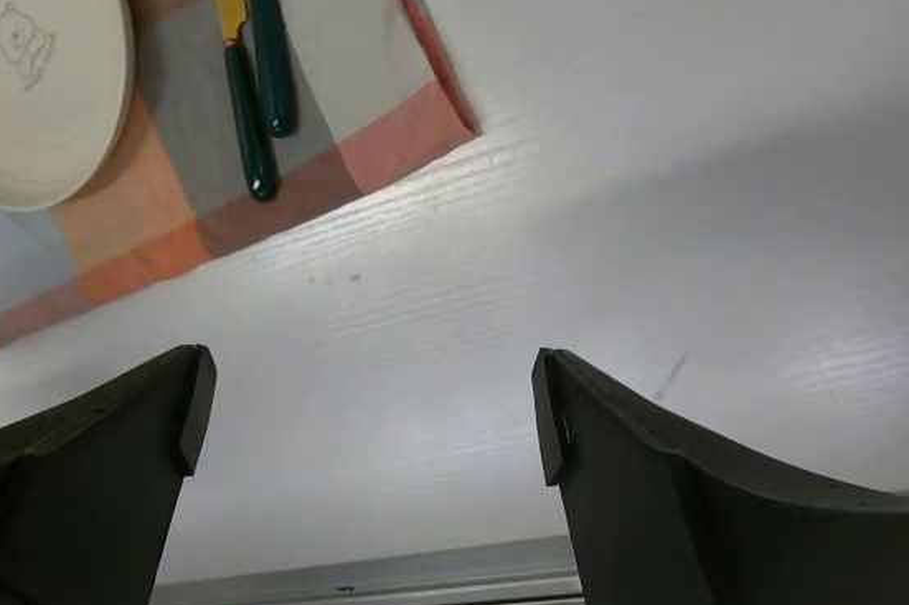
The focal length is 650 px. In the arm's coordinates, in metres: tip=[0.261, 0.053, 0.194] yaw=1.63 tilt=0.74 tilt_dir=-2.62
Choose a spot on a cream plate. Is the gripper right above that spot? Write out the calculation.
Cream plate: at (2, 30)
Going straight down, the gripper lands at: (530, 244)
Gap right in the picture: about -0.321 m
Gap up in the picture: about 0.115 m
Picture right, in the arm's axes = (cos(yaw), sin(yaw)) = (cos(1.63), sin(1.63)) = (-0.059, 0.998)
Picture up, in the arm's axes = (-sin(yaw), cos(yaw)) = (-0.998, -0.059)
Move = gap right * picture right + gap up * picture up = -0.321 * (-0.059, 0.998) + 0.115 * (-0.998, -0.059) = (-0.096, -0.327) m
Goal = tip + move = (0.261, 0.053) + (-0.096, -0.327) = (0.165, -0.274) m
Length of the move = sqrt((-0.096)^2 + (-0.327)^2) = 0.341 m
Lined up (within 0.02 m)? 0.341 >= 0.02, so no
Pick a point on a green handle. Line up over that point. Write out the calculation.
Green handle: at (258, 160)
Going straight down, the gripper lands at: (530, 244)
Gap right in the picture: about -0.142 m
Gap up in the picture: about 0.038 m
Picture right, in the arm's axes = (cos(yaw), sin(yaw)) = (cos(1.63), sin(1.63)) = (-0.059, 0.998)
Picture up, in the arm's axes = (-sin(yaw), cos(yaw)) = (-0.998, -0.059)
Move = gap right * picture right + gap up * picture up = -0.142 * (-0.059, 0.998) + 0.038 * (-0.998, -0.059) = (-0.030, -0.144) m
Goal = tip + move = (0.261, 0.053) + (-0.030, -0.144) = (0.231, -0.091) m
Length of the move = sqrt((-0.030)^2 + (-0.144)^2) = 0.147 m
Lined up before the move (within 0.02 m)? 0.147 >= 0.02, so no
